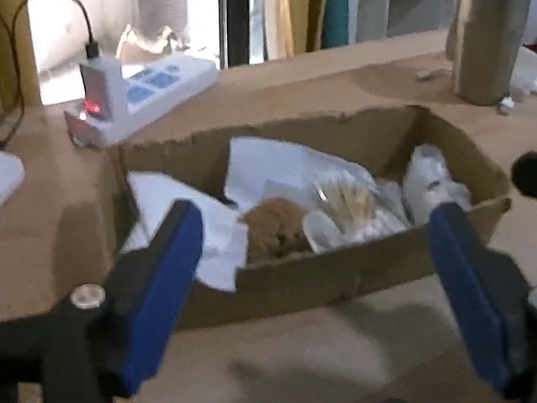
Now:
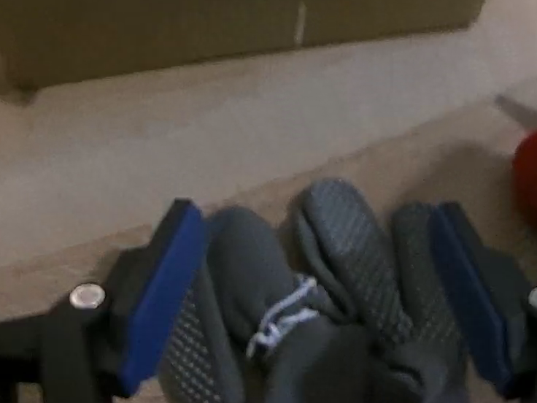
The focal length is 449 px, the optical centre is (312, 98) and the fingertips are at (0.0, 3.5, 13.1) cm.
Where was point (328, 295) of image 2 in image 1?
out of view
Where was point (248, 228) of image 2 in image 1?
out of view
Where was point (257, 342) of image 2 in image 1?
out of view
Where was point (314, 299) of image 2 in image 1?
out of view
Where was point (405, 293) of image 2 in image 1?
out of view
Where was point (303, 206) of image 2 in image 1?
out of view
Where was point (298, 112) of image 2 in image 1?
[361, 350]
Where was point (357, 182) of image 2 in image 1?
[408, 398]
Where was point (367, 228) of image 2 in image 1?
out of view
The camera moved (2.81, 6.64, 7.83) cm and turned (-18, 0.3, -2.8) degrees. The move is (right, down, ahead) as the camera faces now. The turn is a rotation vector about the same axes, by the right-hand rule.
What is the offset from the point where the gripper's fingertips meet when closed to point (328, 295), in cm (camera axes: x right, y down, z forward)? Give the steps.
Same point in image 1: out of view, so can't triangulate
Depth by eye ≈ 12.3 cm
Right of the camera ≈ 0.5 cm
Down from the camera ≈ 5.8 cm
From the fingertips = (right, down, depth) − fingertips = (0.5, 5.8, 12.3) − (0.0, 3.5, 13.1) = (0.5, 2.3, -0.8) cm
Between the fingers? no
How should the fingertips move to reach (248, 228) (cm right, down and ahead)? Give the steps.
Same point in image 1: out of view, so can't triangulate
Depth by eye ≈ 13.8 cm
Right of the camera ≈ -2.0 cm
Down from the camera ≈ 4.2 cm
From the fingertips = (right, down, depth) − fingertips = (-2.0, 4.2, 13.8) − (0.0, 3.5, 13.1) = (-2.0, 0.7, 0.7) cm
Between the fingers? maybe
